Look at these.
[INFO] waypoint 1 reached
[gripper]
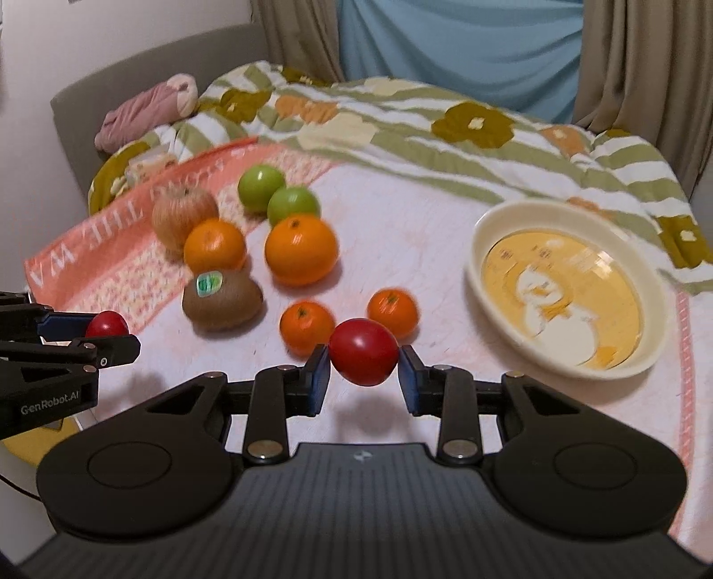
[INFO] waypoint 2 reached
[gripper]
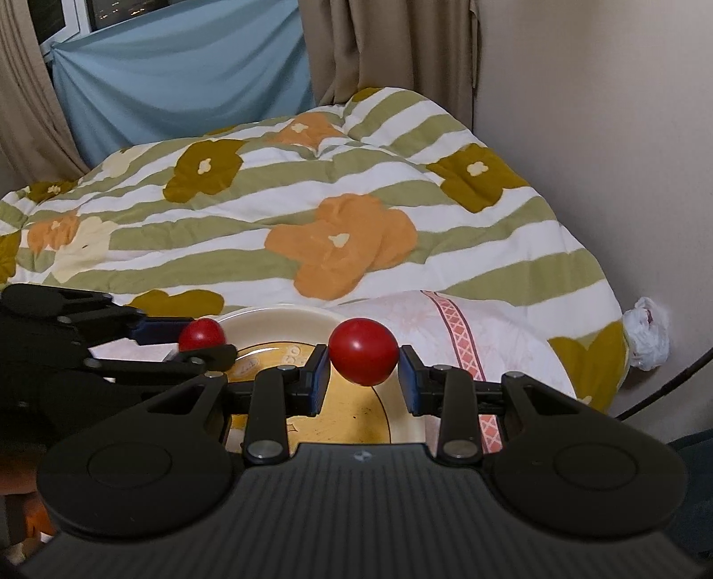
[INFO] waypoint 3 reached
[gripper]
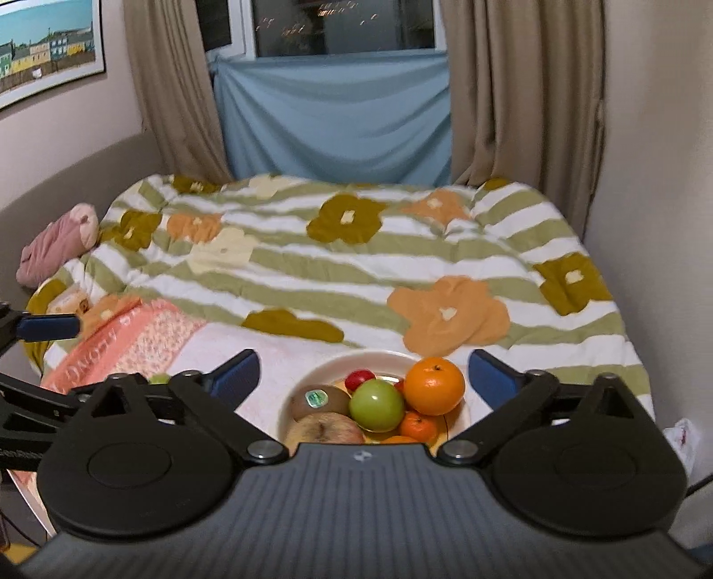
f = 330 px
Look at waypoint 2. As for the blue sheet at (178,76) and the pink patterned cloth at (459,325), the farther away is the blue sheet.
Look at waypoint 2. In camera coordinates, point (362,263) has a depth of 57 cm.
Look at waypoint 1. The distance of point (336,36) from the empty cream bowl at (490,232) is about 152 cm.
